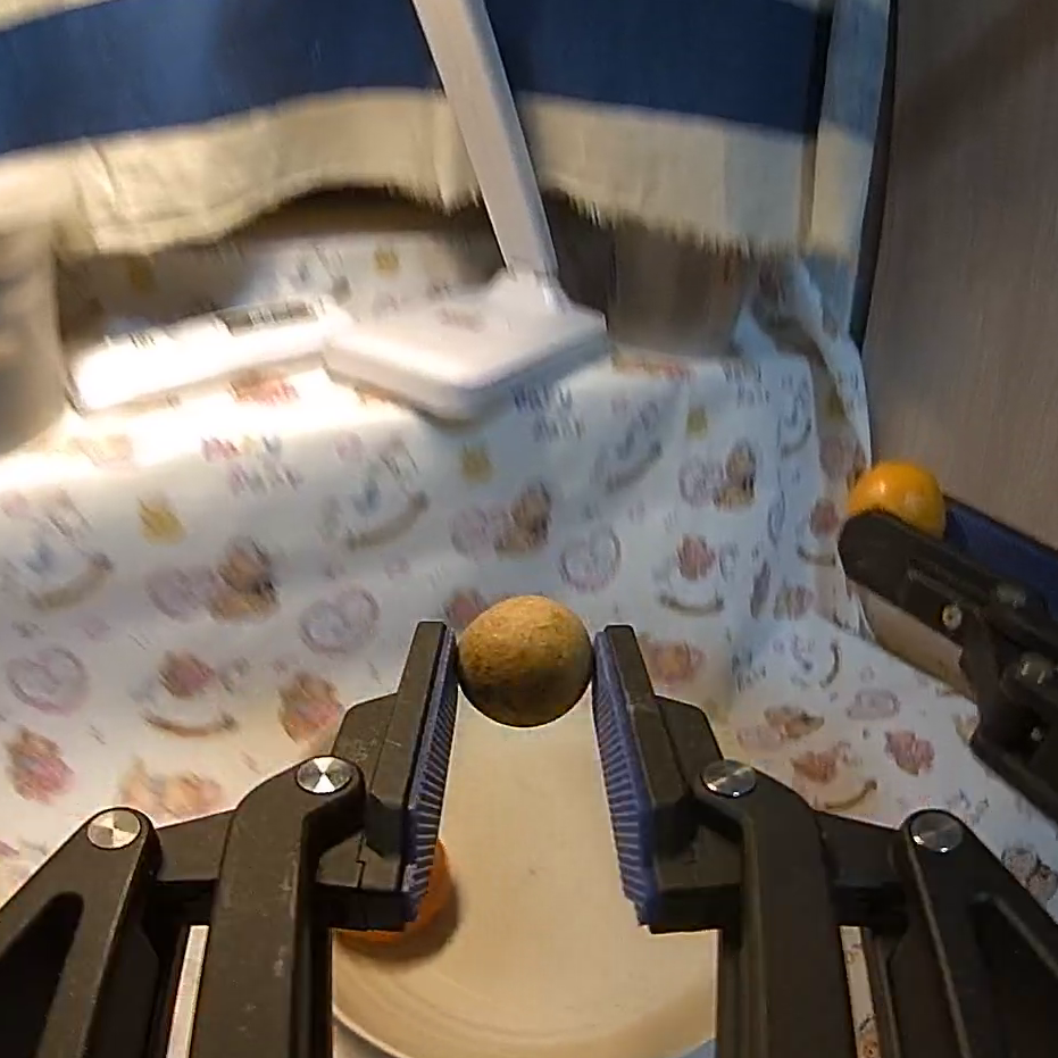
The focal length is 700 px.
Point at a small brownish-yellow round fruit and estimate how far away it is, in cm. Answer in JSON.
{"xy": [522, 656], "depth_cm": 11.2}
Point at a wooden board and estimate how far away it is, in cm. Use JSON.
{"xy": [1027, 311], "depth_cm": 29.2}
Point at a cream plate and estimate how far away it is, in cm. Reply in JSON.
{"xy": [541, 989], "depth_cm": 18.4}
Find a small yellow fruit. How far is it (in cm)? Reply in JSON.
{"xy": [894, 486], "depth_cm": 15.2}
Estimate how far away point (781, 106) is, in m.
0.25
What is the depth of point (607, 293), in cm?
37.0
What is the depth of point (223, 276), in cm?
31.9
